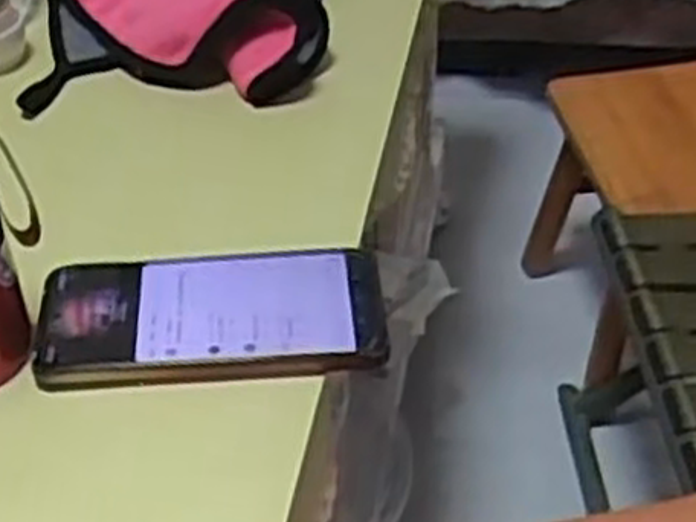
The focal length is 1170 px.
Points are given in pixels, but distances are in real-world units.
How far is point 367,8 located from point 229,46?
0.560ft

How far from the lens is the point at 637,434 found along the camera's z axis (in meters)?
1.14

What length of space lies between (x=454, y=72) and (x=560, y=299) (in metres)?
0.38

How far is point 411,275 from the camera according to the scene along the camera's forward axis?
1033 mm

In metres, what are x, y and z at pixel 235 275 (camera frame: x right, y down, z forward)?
(-0.055, 0.007, 0.566)

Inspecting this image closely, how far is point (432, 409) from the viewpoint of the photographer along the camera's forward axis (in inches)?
45.93

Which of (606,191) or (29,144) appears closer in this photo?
(29,144)

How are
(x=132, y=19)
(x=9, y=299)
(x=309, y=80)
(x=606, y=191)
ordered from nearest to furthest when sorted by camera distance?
(x=9, y=299), (x=309, y=80), (x=132, y=19), (x=606, y=191)

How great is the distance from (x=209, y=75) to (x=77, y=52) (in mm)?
98

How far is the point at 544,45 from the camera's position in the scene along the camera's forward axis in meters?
1.52

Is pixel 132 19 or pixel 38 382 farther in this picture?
pixel 132 19

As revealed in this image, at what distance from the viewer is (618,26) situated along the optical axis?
1.49 metres

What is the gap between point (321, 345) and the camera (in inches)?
20.85

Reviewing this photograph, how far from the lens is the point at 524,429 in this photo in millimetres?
1259

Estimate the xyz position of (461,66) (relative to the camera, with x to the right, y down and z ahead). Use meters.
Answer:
(0.145, -0.254, 1.547)

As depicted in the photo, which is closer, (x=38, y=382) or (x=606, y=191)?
(x=38, y=382)

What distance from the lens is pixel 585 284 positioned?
1.34 m

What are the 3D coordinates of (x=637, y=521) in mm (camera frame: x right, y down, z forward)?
(91, 83, 400)

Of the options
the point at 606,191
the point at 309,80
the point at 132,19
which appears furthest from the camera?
the point at 606,191

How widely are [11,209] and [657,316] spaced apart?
528 mm

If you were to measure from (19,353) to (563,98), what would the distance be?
0.72 metres

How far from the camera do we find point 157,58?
28.28 inches

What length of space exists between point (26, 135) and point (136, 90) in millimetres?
82
